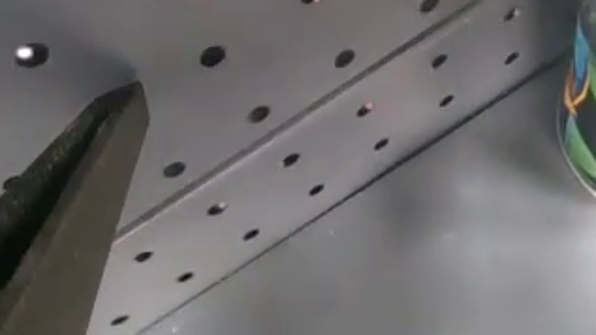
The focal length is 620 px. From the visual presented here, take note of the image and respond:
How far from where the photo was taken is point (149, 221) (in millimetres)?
162

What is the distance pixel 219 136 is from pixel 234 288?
0.224ft

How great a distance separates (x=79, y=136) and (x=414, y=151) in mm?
116

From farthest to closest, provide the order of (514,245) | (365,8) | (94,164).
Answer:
(514,245), (365,8), (94,164)

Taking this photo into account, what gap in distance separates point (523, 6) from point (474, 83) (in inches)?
1.11

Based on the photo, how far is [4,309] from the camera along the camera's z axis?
0.079 metres

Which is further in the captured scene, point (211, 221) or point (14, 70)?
point (211, 221)

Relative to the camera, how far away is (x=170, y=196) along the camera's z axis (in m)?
0.158

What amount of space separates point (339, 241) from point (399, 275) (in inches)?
0.86

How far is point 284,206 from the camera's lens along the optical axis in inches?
7.34

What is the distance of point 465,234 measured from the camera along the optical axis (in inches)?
7.35

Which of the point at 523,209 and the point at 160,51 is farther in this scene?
the point at 523,209

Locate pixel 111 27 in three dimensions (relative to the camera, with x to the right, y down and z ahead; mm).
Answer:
(-31, -24, 108)

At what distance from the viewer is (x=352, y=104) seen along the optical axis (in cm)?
16.3

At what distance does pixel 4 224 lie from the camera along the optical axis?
0.091 metres

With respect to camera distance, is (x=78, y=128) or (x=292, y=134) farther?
(x=292, y=134)

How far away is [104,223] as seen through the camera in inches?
4.19

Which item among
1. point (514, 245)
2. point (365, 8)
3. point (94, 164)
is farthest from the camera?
point (514, 245)

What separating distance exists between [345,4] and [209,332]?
113 mm

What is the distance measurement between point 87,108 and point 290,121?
5.4cm

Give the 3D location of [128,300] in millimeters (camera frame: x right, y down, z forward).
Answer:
(-48, 38, 185)

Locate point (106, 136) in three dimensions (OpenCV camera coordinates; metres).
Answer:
(-0.032, -0.006, 0.109)

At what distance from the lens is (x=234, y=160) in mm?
158
